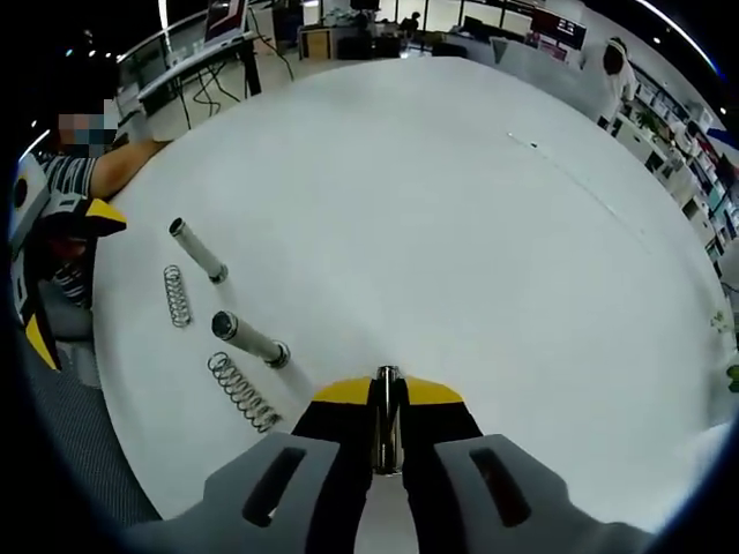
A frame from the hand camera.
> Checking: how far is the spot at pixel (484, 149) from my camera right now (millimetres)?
247
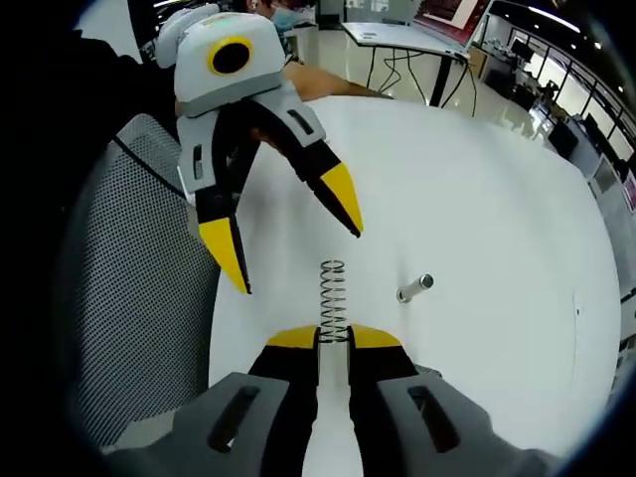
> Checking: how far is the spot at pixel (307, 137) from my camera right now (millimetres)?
136
